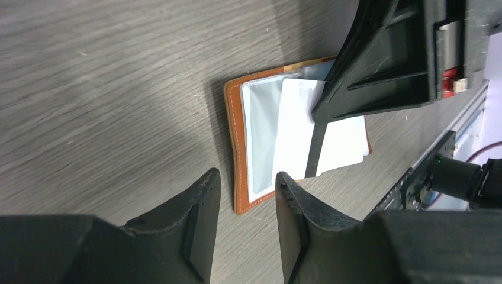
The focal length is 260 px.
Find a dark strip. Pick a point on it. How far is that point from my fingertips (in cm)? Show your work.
Where the fingertips would meet: pixel (246, 174), depth ≈ 14.9 cm
Dark strip: pixel (319, 127), depth ≈ 20.9 cm
Forward = object depth - fingertip depth = 20.9 - 14.9 = 6.0 cm
Right of the fingertips ≈ 5.9 cm
Down from the fingertips ≈ -3.1 cm
Total distance = sqrt(forward^2 + right^2 + down^2) = sqrt(6.0^2 + 5.9^2 + (-3.1)^2) = 9.0 cm
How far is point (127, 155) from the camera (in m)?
0.141
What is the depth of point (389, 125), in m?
0.329
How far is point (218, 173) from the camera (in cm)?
13.5
